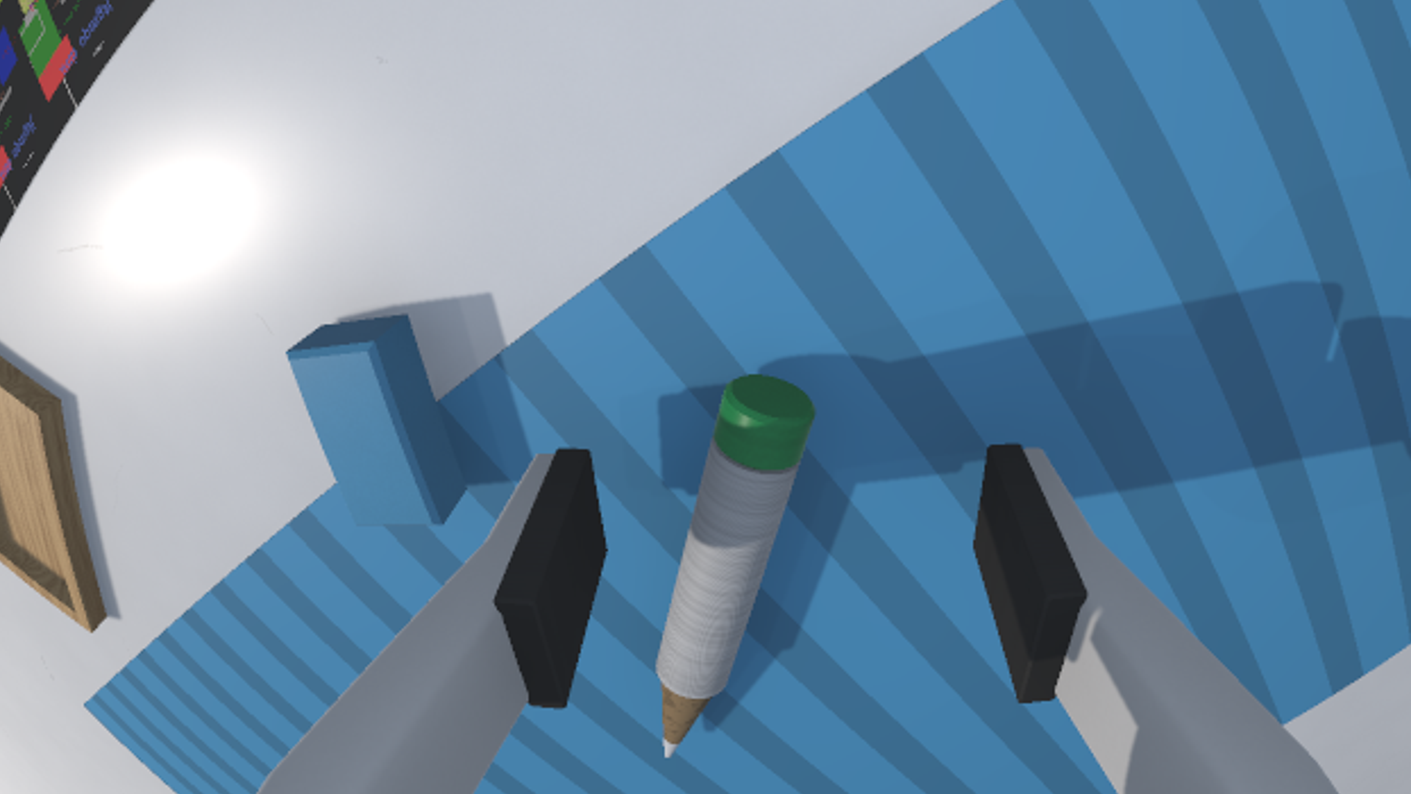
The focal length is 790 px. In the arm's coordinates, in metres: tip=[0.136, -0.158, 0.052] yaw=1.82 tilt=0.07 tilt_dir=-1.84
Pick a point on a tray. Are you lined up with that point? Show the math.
Tray: at (14, 475)
Where the gripper would land: (790, 490)
Gap right in the image ≈ -0.275 m
Gap up in the image ≈ -0.033 m
Image right, in the arm's axes = (cos(yaw), sin(yaw)) = (cos(1.82), sin(1.82)) = (-0.247, 0.969)
Image up, in the arm's axes = (-sin(yaw), cos(yaw)) = (-0.969, -0.247)
Move = gap right × image right + gap up × image up = -0.275 × (-0.247, 0.969) + (-0.033) × (-0.969, -0.247) = (0.100, -0.258) m
New position = tip + move = (0.136, -0.158) + (0.100, -0.258) = (0.236, -0.416) m
Distance to move = √(0.100² + (-0.258)²) = 0.277 m
Lined up (within 0.02 m)? 0.277 ≥ 0.02, so no
